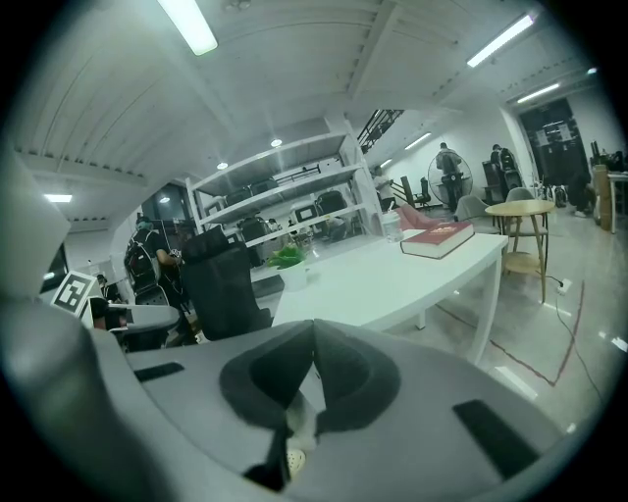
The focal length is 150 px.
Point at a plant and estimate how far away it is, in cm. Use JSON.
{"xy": [288, 262], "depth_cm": 51.0}
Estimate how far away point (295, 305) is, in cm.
43.0
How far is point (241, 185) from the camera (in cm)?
190.7
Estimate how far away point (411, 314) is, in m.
0.27
